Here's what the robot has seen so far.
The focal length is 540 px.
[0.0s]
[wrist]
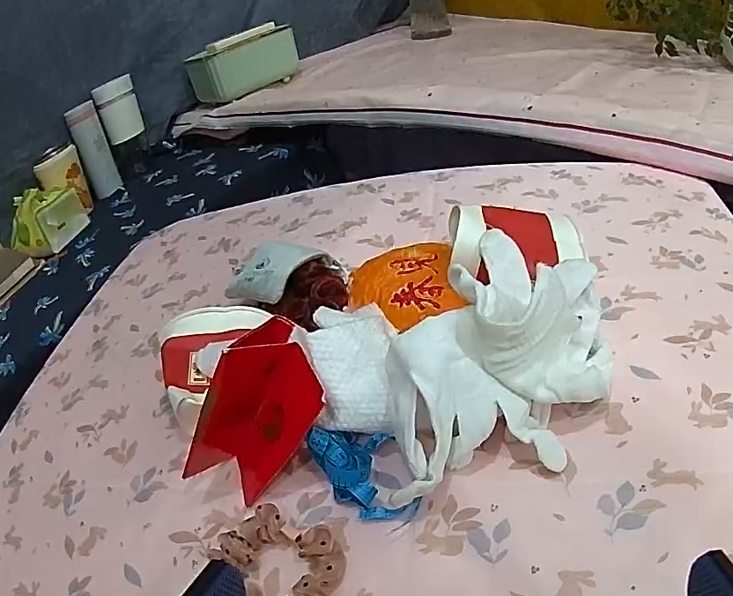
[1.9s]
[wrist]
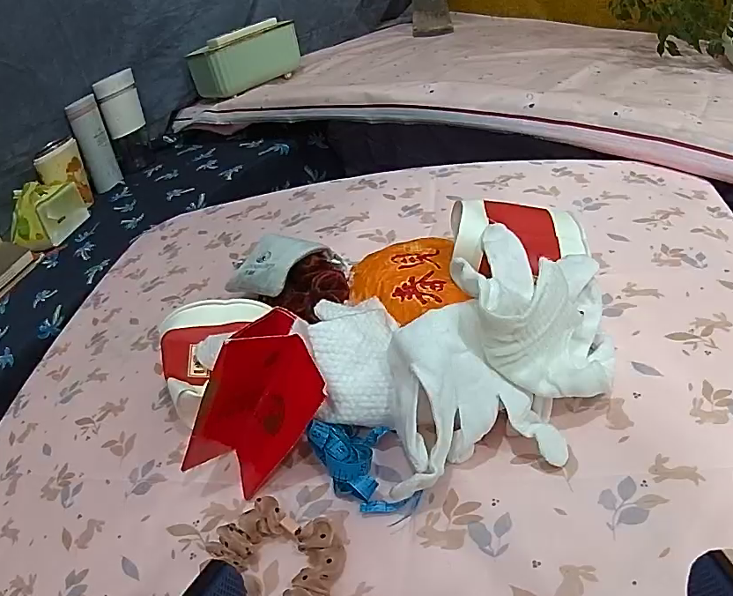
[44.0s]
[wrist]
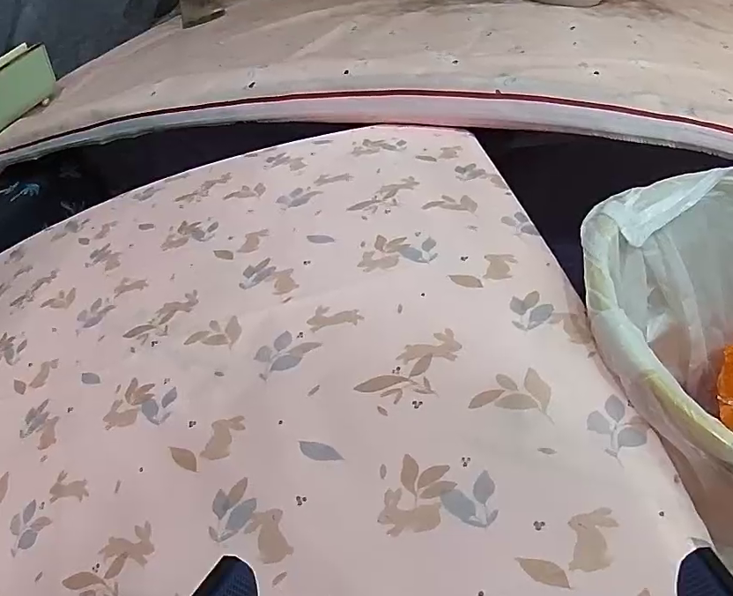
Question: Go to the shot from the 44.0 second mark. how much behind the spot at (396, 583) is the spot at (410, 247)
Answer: 0.142 meters

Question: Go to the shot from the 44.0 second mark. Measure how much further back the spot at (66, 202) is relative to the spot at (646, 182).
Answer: 0.350 meters

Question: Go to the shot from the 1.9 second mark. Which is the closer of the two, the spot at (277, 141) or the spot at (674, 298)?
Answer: The spot at (674, 298)

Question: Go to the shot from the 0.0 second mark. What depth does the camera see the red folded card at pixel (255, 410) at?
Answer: 0.306 meters

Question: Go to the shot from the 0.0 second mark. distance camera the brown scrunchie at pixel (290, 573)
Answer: 0.245 meters

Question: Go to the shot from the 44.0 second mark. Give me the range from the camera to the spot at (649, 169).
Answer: 0.391 meters

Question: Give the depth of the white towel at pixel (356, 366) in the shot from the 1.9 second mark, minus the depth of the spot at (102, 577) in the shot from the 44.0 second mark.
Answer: 0.097 meters

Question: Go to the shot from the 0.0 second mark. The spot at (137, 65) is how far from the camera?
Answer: 0.950 meters

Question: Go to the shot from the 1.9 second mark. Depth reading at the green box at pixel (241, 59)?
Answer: 0.936 meters

